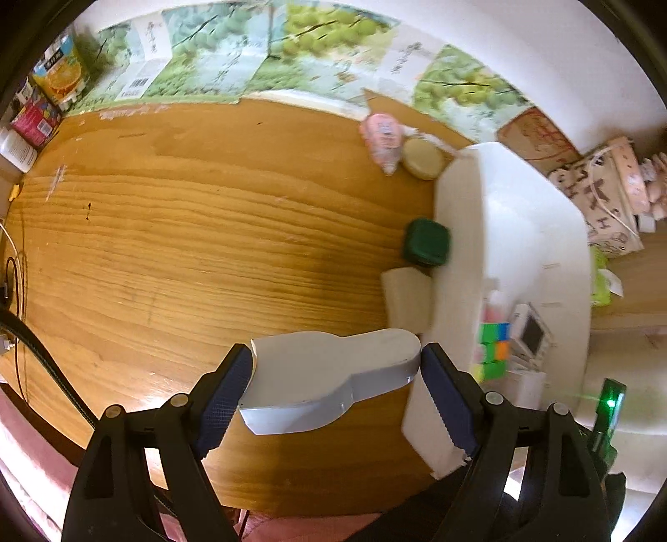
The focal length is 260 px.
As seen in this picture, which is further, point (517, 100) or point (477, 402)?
point (517, 100)

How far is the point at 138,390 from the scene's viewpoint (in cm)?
17.3

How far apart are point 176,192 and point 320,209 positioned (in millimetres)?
143

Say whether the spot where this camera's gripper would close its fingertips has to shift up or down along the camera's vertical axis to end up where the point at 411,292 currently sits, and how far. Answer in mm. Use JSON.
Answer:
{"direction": "up", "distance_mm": 23}

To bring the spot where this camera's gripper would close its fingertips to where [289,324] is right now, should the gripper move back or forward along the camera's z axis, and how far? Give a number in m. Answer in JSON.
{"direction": "forward", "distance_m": 0.084}

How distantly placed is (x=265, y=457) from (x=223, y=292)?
159mm

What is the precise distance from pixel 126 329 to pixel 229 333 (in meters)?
0.108

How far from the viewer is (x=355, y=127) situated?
254mm

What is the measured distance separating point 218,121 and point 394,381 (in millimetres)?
290

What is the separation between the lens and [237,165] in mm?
220

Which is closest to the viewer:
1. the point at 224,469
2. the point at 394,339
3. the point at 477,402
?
the point at 477,402

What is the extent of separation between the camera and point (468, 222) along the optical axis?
0.619 feet

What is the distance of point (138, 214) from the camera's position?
0.193 m

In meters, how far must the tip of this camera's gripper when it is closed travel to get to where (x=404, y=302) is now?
0.104

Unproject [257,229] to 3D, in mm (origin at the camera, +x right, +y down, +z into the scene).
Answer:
(-68, -43, 218)

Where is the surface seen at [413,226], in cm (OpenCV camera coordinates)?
(6.8, -4.4, 20.9)

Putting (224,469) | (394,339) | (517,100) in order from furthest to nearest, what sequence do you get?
(517,100) > (224,469) > (394,339)

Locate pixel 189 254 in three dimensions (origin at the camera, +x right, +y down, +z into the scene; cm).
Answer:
(-12.9, -2.1, 20.2)

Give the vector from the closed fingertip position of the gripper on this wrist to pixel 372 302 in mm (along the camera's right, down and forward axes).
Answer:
(35, -13, 102)

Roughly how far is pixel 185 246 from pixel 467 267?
23.9 cm

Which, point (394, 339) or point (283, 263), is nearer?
point (394, 339)

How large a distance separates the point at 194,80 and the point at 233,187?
0.188 metres

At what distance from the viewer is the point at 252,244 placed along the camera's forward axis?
215 millimetres

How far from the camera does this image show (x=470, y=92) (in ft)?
0.818

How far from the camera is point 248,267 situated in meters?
0.212

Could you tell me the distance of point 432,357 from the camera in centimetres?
9.8

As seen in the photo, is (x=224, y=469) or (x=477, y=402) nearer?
(x=477, y=402)
